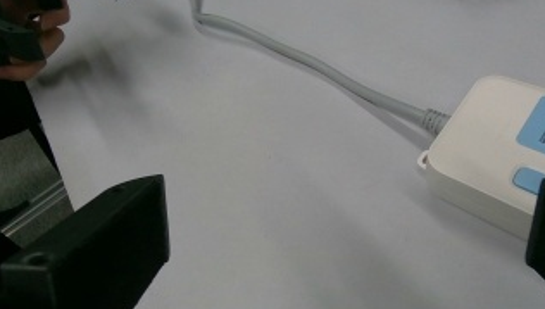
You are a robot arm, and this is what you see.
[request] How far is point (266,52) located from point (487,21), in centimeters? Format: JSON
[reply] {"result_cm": 17.1}
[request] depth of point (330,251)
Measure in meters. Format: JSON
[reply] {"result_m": 0.203}
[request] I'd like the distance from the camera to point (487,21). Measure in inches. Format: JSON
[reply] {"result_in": 10.0}
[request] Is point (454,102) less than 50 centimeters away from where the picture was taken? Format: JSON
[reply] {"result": true}
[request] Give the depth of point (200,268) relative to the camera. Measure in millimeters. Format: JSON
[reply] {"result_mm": 227}
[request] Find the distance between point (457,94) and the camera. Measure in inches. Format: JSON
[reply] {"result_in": 9.0}
